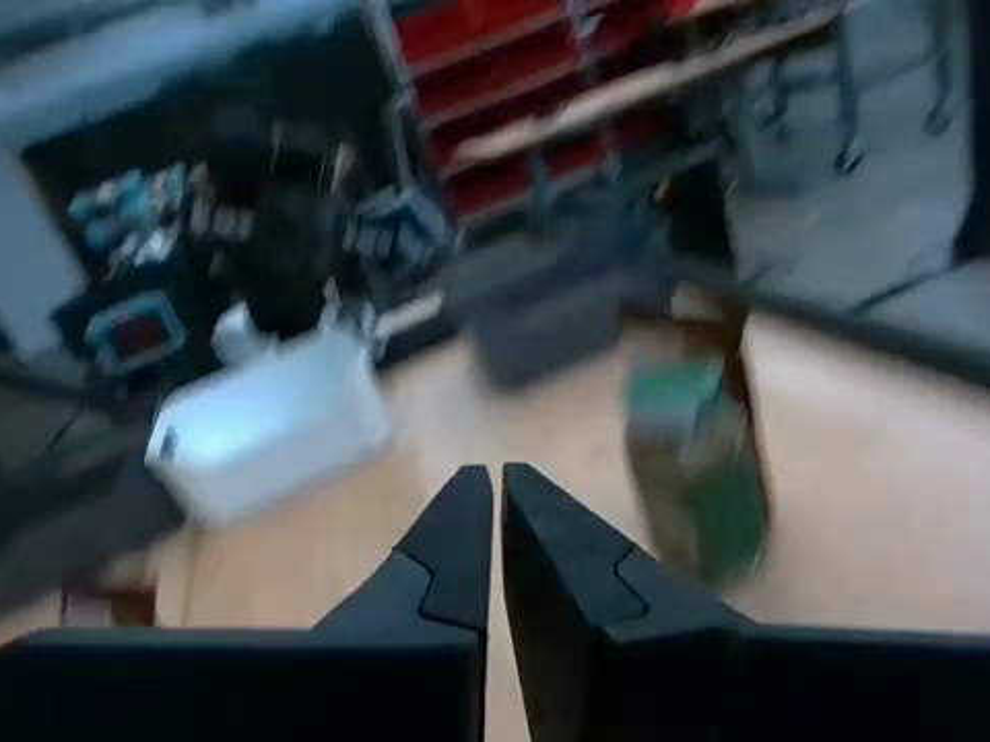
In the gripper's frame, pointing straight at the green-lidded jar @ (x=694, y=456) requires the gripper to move down.
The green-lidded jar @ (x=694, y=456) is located 18.7 cm from the end effector's fingertips.
